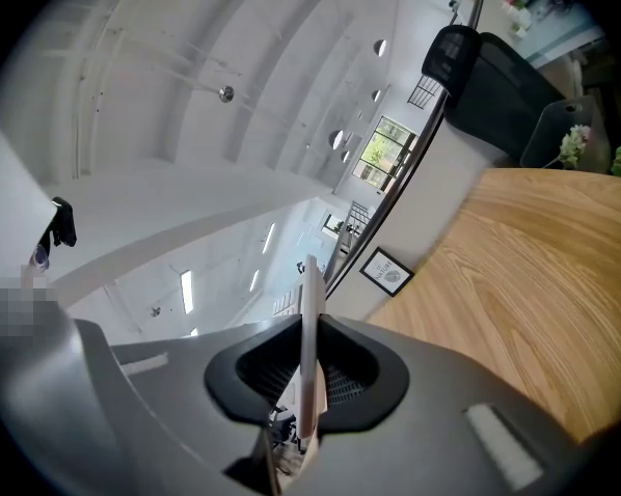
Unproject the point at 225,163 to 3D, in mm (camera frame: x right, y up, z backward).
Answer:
(-1727, 1705, -2713)

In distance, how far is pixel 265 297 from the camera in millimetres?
6524

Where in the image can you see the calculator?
(312,314)

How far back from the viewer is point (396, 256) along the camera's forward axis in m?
0.643

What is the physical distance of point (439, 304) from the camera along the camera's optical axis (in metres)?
0.387

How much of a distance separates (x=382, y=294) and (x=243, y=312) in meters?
6.568

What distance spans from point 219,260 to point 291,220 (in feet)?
9.064

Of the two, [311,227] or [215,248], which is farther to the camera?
[311,227]

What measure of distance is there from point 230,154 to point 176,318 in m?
4.235

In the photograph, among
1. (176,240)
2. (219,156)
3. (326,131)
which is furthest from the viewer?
(326,131)

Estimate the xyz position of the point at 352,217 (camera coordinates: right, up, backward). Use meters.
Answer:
(1.227, 0.894, -4.406)

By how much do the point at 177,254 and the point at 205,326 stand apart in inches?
128.54

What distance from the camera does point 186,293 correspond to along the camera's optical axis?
7.918 ft

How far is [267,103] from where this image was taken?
2.495m

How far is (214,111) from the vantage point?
1.822 metres

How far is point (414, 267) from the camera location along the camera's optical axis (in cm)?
62.1

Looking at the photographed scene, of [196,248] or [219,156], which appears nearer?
[219,156]

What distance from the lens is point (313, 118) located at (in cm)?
385.1
